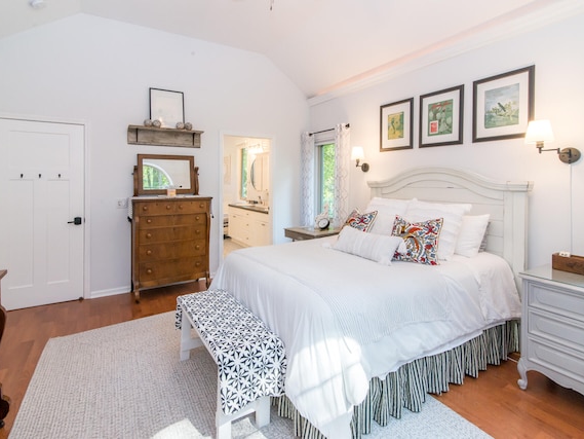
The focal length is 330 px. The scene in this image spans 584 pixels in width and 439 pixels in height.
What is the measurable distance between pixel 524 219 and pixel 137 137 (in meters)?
4.11

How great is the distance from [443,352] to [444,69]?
2720 millimetres

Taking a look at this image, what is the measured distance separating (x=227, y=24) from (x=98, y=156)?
2249 millimetres

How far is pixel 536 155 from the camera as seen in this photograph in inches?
107

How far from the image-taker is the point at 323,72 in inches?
181

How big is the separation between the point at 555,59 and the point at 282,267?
2.64 m

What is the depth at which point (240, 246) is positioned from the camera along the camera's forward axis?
7068 millimetres

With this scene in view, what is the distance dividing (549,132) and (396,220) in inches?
49.0

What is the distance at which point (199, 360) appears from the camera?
2499 millimetres

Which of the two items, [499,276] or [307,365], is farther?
[499,276]

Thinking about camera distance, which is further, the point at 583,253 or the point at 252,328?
the point at 583,253

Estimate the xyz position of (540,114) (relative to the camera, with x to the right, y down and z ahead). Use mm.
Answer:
(1991, -841, 2688)

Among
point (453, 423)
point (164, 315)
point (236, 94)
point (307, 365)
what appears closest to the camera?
point (307, 365)

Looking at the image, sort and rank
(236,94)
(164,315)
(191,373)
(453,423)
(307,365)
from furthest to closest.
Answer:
(236,94)
(164,315)
(191,373)
(453,423)
(307,365)

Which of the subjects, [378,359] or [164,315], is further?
[164,315]

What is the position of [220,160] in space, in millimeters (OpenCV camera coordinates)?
(-1021, -829, 4585)

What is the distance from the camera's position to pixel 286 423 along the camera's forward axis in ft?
6.23

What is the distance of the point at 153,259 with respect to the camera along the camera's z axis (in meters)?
3.75

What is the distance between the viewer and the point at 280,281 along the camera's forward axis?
2.02m

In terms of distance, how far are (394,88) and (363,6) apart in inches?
37.9

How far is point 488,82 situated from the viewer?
2987 mm

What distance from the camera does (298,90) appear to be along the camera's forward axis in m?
5.26

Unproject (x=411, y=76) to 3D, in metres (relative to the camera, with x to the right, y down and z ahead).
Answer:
(1.33, -1.60, 3.70)
